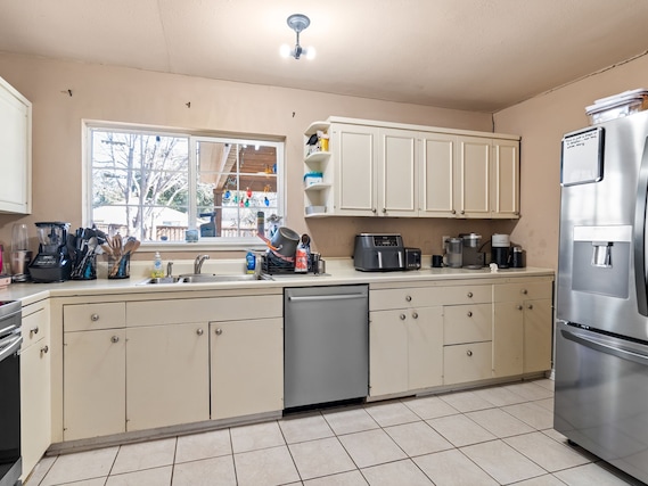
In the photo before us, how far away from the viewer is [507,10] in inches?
77.0

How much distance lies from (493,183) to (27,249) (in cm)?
368

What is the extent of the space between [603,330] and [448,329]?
0.96 m

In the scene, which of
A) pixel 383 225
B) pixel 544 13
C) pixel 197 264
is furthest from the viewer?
pixel 383 225

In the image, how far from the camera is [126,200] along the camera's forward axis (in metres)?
2.62

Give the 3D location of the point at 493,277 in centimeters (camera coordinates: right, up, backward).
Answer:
(129, -26, -275)

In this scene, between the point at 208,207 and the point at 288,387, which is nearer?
the point at 288,387

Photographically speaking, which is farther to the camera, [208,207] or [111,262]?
[208,207]

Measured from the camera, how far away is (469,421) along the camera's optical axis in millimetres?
2275

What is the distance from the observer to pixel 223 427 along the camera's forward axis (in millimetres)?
2132

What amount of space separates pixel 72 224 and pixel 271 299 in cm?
152

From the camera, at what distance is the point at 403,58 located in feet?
8.05

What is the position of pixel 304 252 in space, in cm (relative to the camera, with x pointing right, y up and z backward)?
(-15, -7, -259)

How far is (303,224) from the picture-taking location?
2.94m

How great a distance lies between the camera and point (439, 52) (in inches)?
93.9

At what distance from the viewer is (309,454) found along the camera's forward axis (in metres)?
1.89

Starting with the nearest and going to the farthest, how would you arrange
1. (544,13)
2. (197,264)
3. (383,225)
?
1. (544,13)
2. (197,264)
3. (383,225)

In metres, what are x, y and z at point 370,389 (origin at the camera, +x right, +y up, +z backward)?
(0.31, -1.00, -2.42)

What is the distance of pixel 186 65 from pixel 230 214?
44.3 inches

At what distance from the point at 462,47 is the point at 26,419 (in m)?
3.17

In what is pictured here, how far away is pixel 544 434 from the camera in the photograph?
215 cm

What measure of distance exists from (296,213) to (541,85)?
7.38 ft
